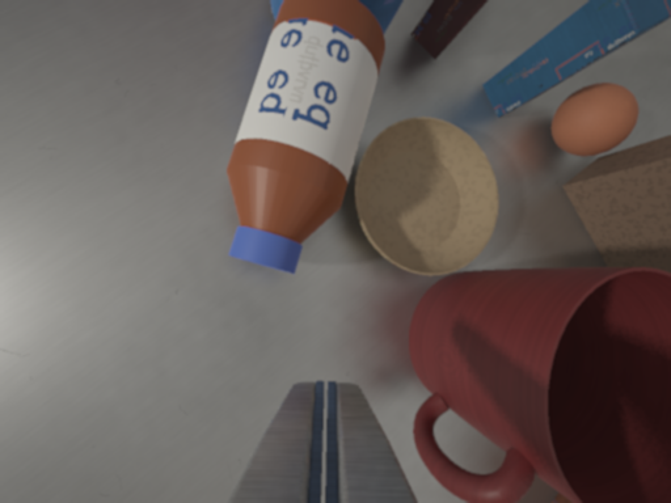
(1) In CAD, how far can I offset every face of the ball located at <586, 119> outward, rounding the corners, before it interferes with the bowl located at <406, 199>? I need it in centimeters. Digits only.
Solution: 6.2
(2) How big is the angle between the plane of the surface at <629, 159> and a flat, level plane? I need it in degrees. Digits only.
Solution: 90
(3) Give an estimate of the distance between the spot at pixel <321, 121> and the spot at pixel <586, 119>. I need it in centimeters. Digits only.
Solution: 16.6
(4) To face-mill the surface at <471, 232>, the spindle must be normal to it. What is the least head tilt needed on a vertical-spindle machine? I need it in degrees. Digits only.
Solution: 49
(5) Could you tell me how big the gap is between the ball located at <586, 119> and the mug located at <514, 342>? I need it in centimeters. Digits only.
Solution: 9.2
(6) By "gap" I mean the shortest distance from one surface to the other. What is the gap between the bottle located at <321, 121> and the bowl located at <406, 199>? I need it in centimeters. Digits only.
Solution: 0.5
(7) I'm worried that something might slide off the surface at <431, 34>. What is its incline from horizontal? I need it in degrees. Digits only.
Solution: 90
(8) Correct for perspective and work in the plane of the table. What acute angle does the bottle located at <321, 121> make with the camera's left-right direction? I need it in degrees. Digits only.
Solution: 74
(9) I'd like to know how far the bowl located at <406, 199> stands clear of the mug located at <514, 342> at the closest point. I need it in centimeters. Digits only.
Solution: 0.5
